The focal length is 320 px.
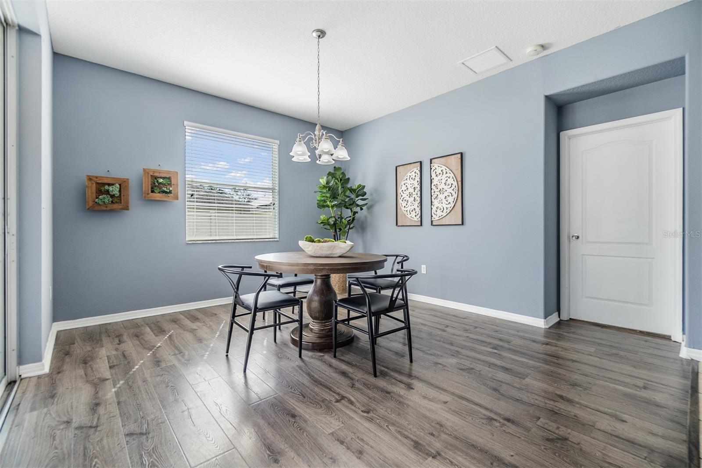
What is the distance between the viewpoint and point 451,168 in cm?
399

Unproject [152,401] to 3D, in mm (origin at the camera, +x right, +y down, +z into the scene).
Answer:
(-1146, 969, 1838)

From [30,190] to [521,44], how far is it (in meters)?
4.12

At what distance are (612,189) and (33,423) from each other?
4.72 metres

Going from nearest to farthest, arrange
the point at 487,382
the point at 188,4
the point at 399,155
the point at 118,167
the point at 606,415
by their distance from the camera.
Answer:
the point at 606,415 < the point at 487,382 < the point at 188,4 < the point at 118,167 < the point at 399,155

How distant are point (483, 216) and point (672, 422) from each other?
7.78ft

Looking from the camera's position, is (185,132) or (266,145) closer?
(185,132)

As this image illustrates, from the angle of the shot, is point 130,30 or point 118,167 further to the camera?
point 118,167

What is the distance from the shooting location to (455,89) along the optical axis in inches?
155

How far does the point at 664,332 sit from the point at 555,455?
2.47 meters

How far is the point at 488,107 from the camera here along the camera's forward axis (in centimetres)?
363

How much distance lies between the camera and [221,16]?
2578 millimetres

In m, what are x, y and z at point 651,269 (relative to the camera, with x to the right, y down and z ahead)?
(2.81, 0.33, 2.97)

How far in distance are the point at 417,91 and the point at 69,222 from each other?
4112 mm

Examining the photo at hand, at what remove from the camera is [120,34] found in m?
2.81

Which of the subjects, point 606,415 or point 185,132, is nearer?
point 606,415

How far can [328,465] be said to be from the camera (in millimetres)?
1348

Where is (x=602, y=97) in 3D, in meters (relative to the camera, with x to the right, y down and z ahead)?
(2.53, -1.38, 3.20)

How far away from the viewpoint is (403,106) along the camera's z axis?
4.50 m

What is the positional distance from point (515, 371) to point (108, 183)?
4118 mm

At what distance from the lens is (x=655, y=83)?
289 cm

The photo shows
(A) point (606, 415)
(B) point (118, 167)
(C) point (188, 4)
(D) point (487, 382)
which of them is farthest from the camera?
(B) point (118, 167)

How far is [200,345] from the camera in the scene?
2.72 m
